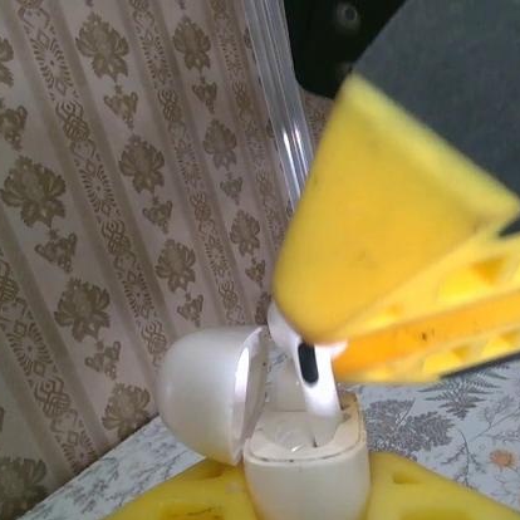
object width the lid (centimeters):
1.7
